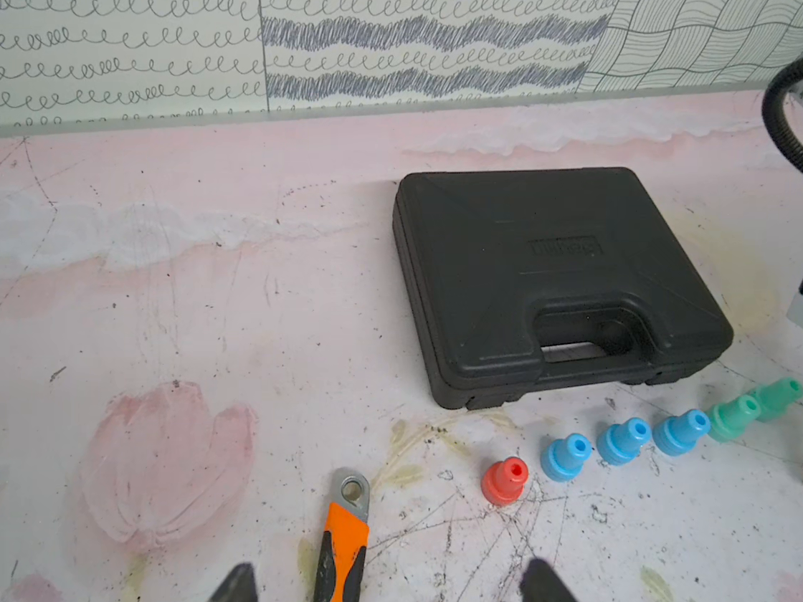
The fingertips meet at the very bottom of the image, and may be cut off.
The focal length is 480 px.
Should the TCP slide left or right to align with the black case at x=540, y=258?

right

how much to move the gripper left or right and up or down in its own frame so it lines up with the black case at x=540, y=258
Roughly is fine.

right by 0.12 metres / down by 0.04 metres

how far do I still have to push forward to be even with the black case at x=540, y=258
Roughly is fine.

about 0.29 metres

